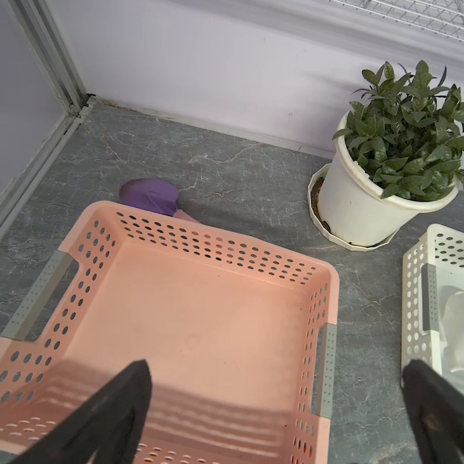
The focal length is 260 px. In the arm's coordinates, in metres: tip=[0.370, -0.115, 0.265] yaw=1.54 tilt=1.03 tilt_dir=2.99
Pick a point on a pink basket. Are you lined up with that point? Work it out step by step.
Pink basket: at (184, 295)
Where the gripper would land, going straight down: (229, 391)
Error right in the image ≈ -0.067 m
Error up in the image ≈ 0.102 m
Image right, in the arm's axes = (cos(yaw), sin(yaw)) = (cos(1.54), sin(1.54)) = (0.031, 1.000)
Image up, in the arm's axes = (-sin(yaw), cos(yaw)) = (-1.000, 0.031)
Move = error right × image right + error up × image up = -0.067 × (0.031, 1.000) + 0.102 × (-1.000, 0.031) = (-0.104, -0.064) m
New position = tip + move = (0.370, -0.115) + (-0.104, -0.064) = (0.266, -0.179) m
Distance to move = √((-0.104)² + (-0.064)²) = 0.122 m
Lined up (within 0.02 m)? 0.122 ≥ 0.02, so no
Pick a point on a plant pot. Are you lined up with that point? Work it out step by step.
Plant pot: at (362, 218)
Where the gripper would land, going straight down: (229, 391)
Error right in the image ≈ 0.160 m
Error up in the image ≈ 0.190 m
Image right, in the arm's axes = (cos(yaw), sin(yaw)) = (cos(1.54), sin(1.54)) = (0.031, 1.000)
Image up, in the arm's axes = (-sin(yaw), cos(yaw)) = (-1.000, 0.031)
Move = error right × image right + error up × image up = 0.160 × (0.031, 1.000) + 0.190 × (-1.000, 0.031) = (-0.185, 0.166) m
New position = tip + move = (0.370, -0.115) + (-0.185, 0.166) = (0.185, 0.051) m
Distance to move = √((-0.185)² + 0.166²) = 0.249 m
Lined up (within 0.02 m)? 0.249 ≥ 0.02, so no
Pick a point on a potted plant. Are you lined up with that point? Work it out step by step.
Potted plant: at (403, 137)
Where the gripper would land, going straight down: (229, 391)
Error right in the image ≈ 0.182 m
Error up in the image ≈ 0.248 m
Image right, in the arm's axes = (cos(yaw), sin(yaw)) = (cos(1.54), sin(1.54)) = (0.031, 1.000)
Image up, in the arm's axes = (-sin(yaw), cos(yaw)) = (-1.000, 0.031)
Move = error right × image right + error up × image up = 0.182 × (0.031, 1.000) + 0.248 × (-1.000, 0.031) = (-0.242, 0.190) m
New position = tip + move = (0.370, -0.115) + (-0.242, 0.190) = (0.128, 0.075) m
Distance to move = √((-0.242)² + 0.190²) = 0.308 m
Lined up (within 0.02 m)? 0.308 ≥ 0.02, so no
